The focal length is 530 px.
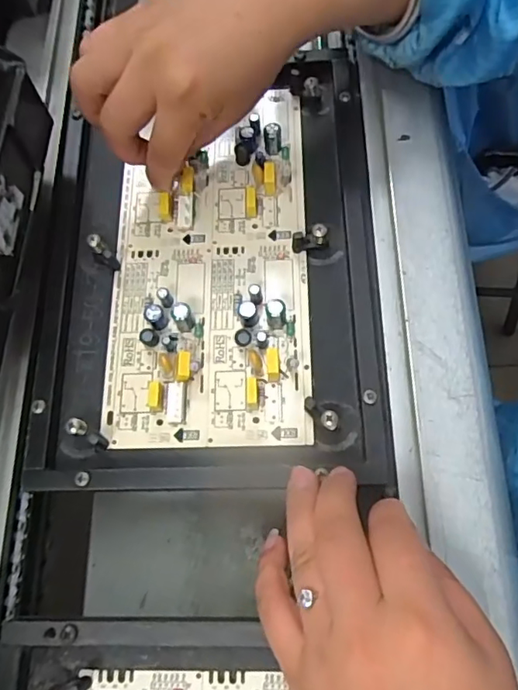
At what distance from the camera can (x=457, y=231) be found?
0.28 metres

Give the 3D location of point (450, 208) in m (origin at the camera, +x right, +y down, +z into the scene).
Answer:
(0.103, -0.073, 0.286)

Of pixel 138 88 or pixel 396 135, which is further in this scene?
pixel 396 135

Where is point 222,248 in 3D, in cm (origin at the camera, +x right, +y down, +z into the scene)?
(-2.0, -5.3, 29.4)

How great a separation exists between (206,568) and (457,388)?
20.0cm

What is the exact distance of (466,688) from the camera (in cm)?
16.0

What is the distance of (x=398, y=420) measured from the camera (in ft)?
0.83

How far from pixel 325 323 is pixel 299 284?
0.083 ft

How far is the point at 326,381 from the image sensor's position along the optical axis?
266 millimetres

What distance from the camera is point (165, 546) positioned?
346 millimetres

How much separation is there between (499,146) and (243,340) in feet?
1.32

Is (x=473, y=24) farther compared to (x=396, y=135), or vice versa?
(x=396, y=135)

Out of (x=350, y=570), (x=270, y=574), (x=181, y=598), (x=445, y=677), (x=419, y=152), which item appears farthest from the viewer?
(x=181, y=598)

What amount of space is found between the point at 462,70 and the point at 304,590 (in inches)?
10.59

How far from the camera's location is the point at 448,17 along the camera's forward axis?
0.812 feet

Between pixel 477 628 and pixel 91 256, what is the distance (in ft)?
0.82

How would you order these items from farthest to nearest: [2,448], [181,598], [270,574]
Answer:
[181,598]
[2,448]
[270,574]

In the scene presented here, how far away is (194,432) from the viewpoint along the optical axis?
0.26 metres

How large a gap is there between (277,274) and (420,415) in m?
0.10

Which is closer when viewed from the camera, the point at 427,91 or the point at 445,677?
the point at 445,677

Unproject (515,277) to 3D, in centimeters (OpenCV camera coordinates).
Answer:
(45.6, -11.9, 94.8)

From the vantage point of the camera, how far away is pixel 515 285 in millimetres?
951

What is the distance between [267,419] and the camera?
261 mm
